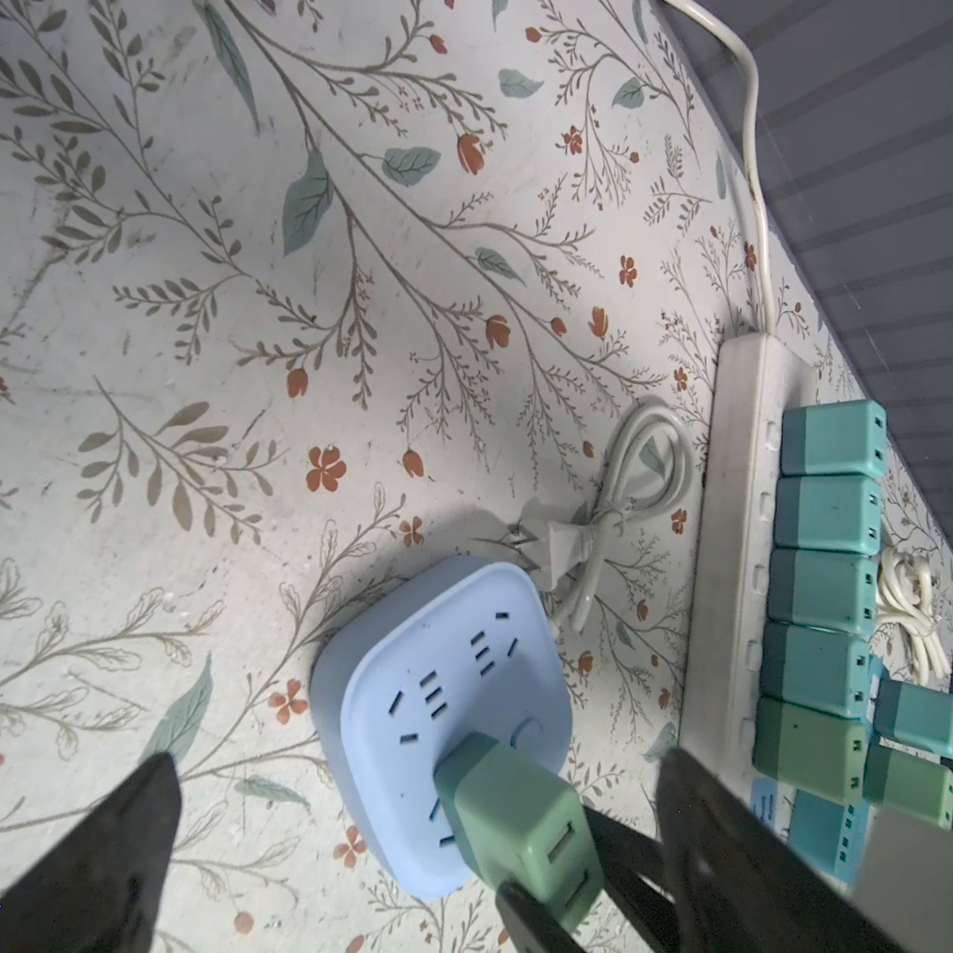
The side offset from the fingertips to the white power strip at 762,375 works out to 8.6 inches to the right.
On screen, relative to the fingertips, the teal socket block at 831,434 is higher.
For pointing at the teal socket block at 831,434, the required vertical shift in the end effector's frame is down.
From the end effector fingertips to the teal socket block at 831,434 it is 13.5 inches.
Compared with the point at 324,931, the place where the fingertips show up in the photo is higher.
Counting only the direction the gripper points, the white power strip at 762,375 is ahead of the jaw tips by 10.2 inches.
